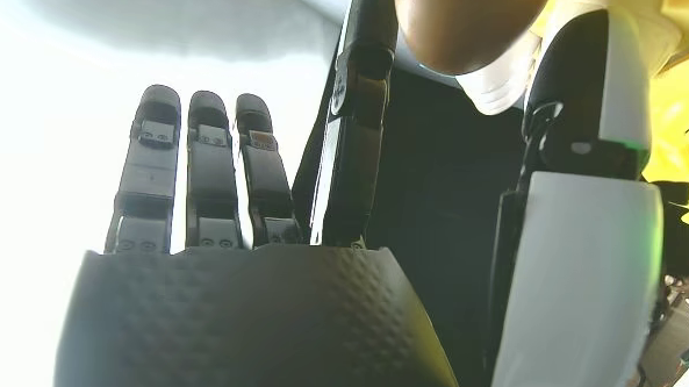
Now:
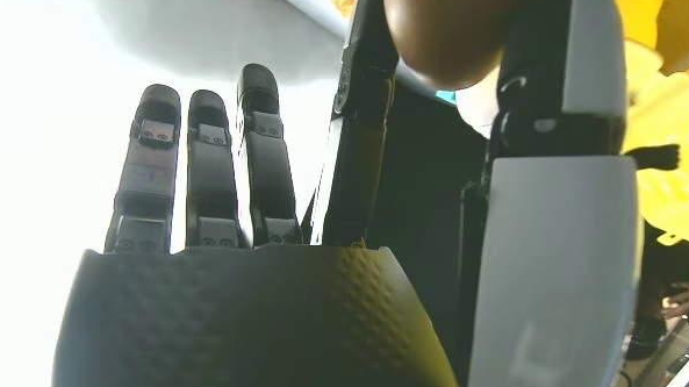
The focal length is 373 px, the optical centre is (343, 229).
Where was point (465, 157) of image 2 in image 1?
[458, 136]
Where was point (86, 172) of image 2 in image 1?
[13, 170]
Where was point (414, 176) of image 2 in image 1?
[404, 158]
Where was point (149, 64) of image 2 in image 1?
[77, 39]
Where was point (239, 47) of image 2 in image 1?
[191, 17]
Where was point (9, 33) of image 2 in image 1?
out of view
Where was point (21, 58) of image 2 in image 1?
out of view
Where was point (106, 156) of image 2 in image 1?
[36, 150]
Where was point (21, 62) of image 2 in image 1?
out of view
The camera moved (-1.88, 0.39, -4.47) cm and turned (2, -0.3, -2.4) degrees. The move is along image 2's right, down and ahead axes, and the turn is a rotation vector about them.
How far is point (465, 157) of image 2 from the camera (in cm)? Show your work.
Match in image 1: (458, 136)
Lens distortion: small
Corrected for the turn = (458, 136) rotated by (-2, 0.3, 2.4) degrees = (463, 154)
Parallax in y = 154 - 157 = -3 px, too small to triangulate
Estimated depth ~ 74.8 cm
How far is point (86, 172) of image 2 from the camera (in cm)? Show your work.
Match in image 1: (13, 170)
Lens distortion: too large to triangulate
Estimated depth ~ 29.6 cm
